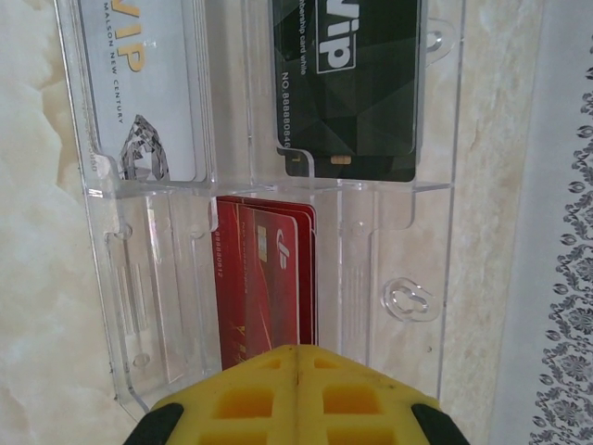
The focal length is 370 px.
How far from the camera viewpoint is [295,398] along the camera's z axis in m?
0.065

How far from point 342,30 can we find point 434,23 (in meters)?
0.191

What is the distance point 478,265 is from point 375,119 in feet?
1.016

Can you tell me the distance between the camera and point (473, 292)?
37.3 centimetres

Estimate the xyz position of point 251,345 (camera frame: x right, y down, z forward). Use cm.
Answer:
(-1.8, 4.8, 14.6)

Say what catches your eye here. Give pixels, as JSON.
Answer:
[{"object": "clear plastic divided tray", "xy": [408, 250]}]

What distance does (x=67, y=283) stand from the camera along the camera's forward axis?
0.144m

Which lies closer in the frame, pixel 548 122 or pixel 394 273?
pixel 394 273

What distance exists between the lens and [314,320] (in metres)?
0.125

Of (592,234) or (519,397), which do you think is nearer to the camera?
(592,234)

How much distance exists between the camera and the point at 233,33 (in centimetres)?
16.7

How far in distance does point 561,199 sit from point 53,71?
0.478 meters

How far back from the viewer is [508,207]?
393 mm

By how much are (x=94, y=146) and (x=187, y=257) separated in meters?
0.062

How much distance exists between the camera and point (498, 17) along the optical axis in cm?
31.8

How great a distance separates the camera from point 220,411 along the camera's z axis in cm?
6.7

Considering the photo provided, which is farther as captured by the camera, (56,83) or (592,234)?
(592,234)

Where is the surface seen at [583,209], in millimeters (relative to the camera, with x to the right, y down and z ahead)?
(316, -19, 397)
